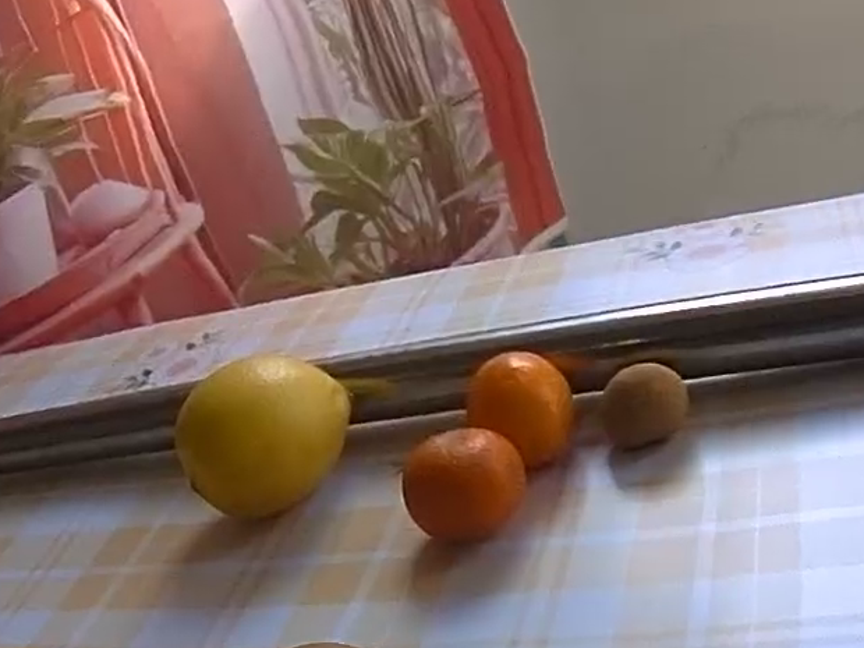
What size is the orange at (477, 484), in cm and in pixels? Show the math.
Actual span ~ 3.7 cm
Edge pixels: (402, 484), (524, 484)
Span in the image = 524 - 402 = 122 px
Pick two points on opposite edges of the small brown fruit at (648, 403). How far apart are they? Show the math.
Actual span ~ 2.9 cm
Edge pixels: (600, 411), (687, 397)
Span in the image = sqrt((687 - 600)**2 + (411 - 397)**2) = 88 px
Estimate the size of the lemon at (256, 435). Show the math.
Actual span ~ 6.2 cm
Edge pixels: (198, 494), (323, 370)
Span in the image = sqrt((323 - 198)**2 + (494 - 370)**2) = 176 px
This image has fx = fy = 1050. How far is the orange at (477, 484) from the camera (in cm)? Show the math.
Distance from the camera = focal length * actual span / span in the image = 1050 * 3.7 / 122 = 31.8 cm
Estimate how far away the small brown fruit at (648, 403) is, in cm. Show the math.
Distance from the camera = focal length * actual span / span in the image = 1050 * 2.9 / 88 = 34.6 cm
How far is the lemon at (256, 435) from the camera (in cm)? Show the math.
Distance from the camera = focal length * actual span / span in the image = 1050 * 6.2 / 176 = 37.0 cm
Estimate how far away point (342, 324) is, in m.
0.511
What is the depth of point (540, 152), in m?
1.264
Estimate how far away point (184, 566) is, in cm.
37.5
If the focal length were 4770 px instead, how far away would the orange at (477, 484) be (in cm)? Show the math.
Distance from the camera = focal length * actual span / span in the image = 4770 * 3.7 / 122 = 144.7 cm
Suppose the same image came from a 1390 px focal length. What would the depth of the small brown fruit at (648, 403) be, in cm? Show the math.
Distance from the camera = focal length * actual span / span in the image = 1390 * 2.9 / 88 = 45.8 cm
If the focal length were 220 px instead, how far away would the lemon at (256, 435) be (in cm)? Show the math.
Distance from the camera = focal length * actual span / span in the image = 220 * 6.2 / 176 = 7.8 cm
